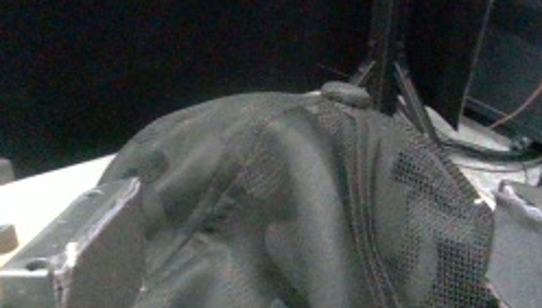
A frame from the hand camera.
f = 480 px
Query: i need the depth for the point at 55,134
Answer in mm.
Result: Roughly 1070 mm.
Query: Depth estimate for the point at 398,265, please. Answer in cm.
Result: About 14.0 cm.
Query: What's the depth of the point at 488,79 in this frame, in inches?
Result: Around 63.3 in.
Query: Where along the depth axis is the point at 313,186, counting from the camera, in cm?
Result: Approximately 12.8 cm.
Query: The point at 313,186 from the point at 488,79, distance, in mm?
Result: I'd say 1662 mm.
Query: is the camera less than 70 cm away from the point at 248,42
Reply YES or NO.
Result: NO
